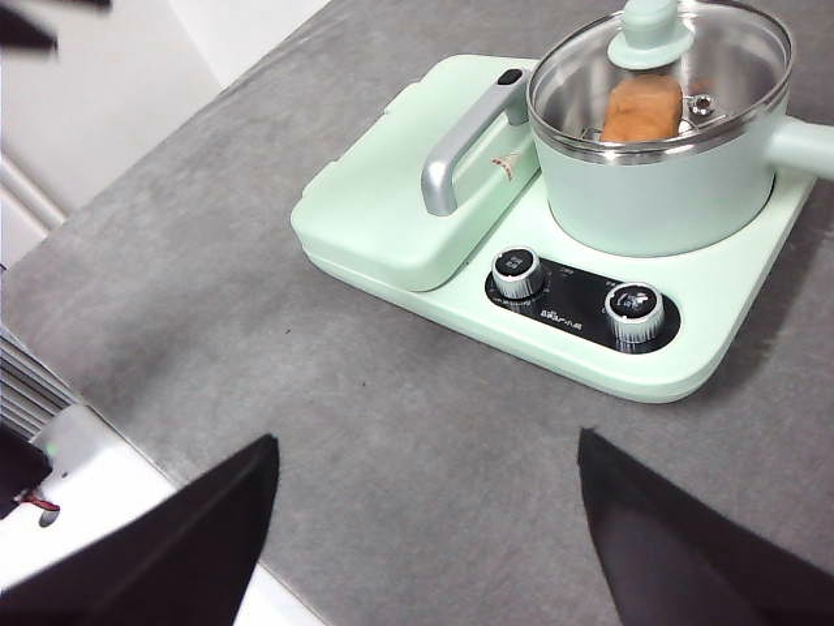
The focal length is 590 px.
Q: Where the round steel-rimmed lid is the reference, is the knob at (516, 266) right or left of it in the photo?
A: left
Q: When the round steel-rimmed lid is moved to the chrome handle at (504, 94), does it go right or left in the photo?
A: left
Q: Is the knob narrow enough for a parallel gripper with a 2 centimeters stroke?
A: No.
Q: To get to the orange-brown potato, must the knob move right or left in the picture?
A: right
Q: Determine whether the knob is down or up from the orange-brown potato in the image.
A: down
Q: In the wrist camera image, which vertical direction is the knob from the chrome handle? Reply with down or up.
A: down
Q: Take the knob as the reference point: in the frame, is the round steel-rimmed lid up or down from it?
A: up
